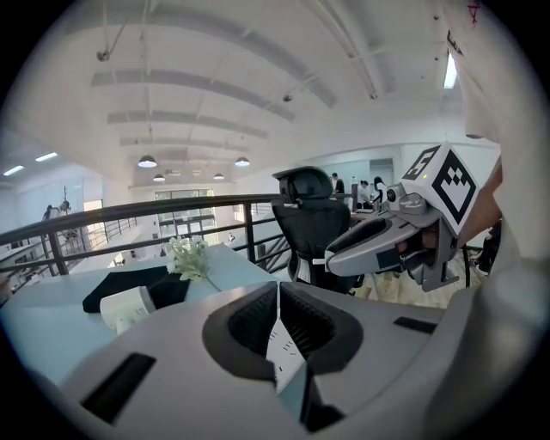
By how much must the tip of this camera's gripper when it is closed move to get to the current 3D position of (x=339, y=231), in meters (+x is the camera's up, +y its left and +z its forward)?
(-0.012, -0.271, 0.442)

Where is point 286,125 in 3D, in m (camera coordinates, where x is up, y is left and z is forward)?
(3.317, -0.331, 4.127)

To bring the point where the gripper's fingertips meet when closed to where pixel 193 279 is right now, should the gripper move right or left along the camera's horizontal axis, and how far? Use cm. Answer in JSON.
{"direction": "left", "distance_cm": 26.7}

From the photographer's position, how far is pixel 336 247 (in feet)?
0.555

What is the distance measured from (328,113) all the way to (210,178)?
5850 millimetres

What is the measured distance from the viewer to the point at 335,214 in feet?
1.726

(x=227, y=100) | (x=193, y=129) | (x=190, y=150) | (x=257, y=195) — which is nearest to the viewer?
(x=257, y=195)

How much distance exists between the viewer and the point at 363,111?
2.379 meters

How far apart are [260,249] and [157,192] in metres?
5.752

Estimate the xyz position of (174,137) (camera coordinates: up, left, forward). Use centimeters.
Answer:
(294.6, 379.4, 354.4)

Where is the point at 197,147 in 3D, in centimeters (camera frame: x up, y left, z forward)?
(299.8, 343.8, 464.2)

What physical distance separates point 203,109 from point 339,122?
3932 mm

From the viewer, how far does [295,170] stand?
54.6cm

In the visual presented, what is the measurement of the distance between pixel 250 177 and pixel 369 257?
6291mm

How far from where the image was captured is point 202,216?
20.482 ft

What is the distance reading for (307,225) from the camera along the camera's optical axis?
689mm

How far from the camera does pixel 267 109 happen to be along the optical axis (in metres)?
3.175

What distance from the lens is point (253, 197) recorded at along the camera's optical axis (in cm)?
102.0

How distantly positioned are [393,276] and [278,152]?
190.08 inches

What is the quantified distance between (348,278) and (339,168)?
5.155 meters

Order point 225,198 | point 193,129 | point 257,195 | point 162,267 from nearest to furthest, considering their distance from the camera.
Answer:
point 162,267 < point 225,198 < point 257,195 < point 193,129

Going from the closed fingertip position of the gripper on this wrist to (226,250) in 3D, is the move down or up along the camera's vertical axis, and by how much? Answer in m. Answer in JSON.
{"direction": "down", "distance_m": 0.105}

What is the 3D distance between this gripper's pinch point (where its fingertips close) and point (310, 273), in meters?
0.737

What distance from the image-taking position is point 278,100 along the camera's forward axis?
9.675ft

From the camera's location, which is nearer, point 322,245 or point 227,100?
point 322,245

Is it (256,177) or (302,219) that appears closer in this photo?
(302,219)

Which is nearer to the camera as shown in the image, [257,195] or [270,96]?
[257,195]
